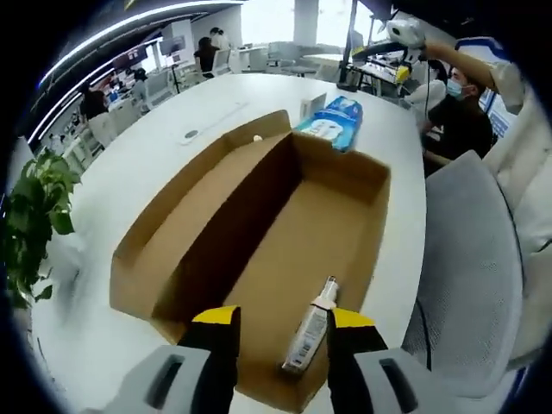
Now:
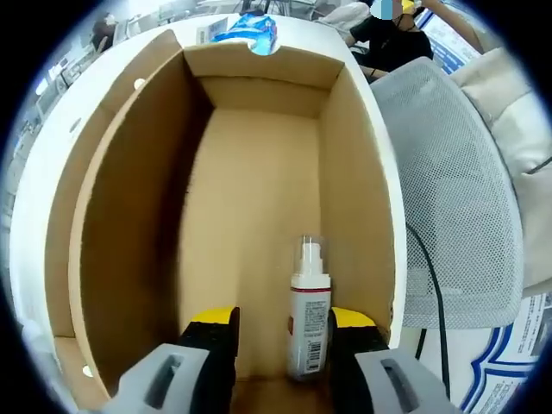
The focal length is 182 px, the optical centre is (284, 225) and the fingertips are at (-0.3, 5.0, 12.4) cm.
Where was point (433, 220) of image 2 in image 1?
[446, 308]
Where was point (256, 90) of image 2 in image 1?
[333, 174]
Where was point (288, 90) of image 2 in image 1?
[353, 179]
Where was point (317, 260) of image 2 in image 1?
[333, 293]
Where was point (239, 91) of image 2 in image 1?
[321, 171]
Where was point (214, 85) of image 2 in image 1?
[306, 162]
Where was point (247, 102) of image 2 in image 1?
[325, 181]
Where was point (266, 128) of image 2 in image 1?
[333, 204]
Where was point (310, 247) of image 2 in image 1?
[332, 284]
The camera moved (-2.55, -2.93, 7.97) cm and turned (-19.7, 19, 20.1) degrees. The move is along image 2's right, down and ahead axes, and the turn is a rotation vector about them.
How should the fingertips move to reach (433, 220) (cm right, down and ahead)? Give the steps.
Match in image 1: (446, 308)
Lens distortion: too large to triangulate
Depth by eye ≈ 18.0 cm
Right of the camera ≈ 19.5 cm
Down from the camera ≈ -0.6 cm
From the fingertips = (right, down, depth) − fingertips = (19.5, -0.6, 18.0) − (-0.3, 5.0, 12.4) = (19.8, -5.6, 5.6) cm
Between the fingers? no
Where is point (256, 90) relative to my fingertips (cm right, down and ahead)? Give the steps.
Match in image 1: (333, 174)
Lens distortion: too large to triangulate
Depth by eye ≈ 15.0 cm
Right of the camera ≈ -2.9 cm
Down from the camera ≈ -14.0 cm
From the fingertips = (right, down, depth) − fingertips = (-2.9, -14.0, 15.0) − (-0.3, 5.0, 12.4) = (-2.6, -19.0, 2.6) cm
Between the fingers? no
